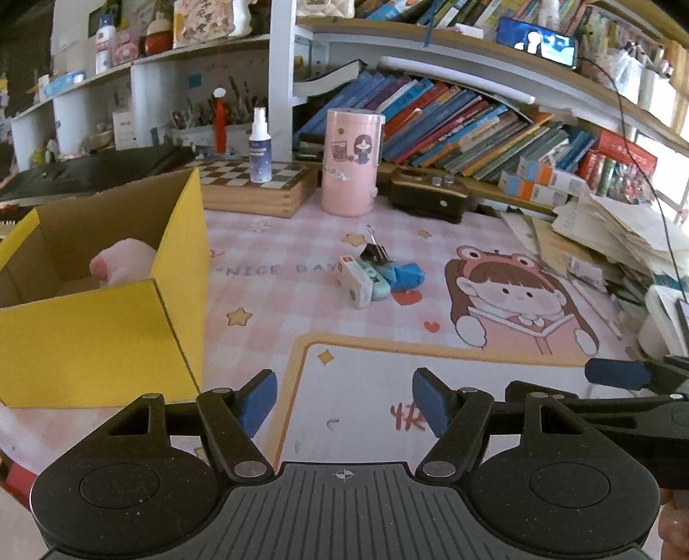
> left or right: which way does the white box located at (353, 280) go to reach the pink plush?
left
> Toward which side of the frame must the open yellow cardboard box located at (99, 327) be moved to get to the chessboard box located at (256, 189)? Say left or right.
right
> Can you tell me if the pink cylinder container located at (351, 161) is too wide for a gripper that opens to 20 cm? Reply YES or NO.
NO
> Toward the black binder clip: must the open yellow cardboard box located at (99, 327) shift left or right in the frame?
right
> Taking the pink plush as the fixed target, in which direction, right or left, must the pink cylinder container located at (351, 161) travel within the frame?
left
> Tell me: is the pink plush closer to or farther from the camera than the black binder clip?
closer
